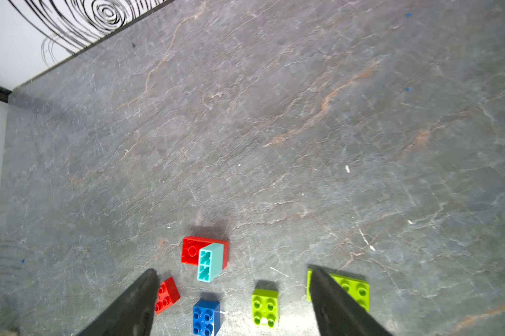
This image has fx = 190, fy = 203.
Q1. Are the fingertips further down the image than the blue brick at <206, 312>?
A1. no

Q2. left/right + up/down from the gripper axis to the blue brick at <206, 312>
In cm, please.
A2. left 4.0 and down 18.4

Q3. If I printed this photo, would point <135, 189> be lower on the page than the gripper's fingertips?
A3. no

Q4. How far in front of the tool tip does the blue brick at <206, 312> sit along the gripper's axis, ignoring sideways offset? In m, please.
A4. 0.080

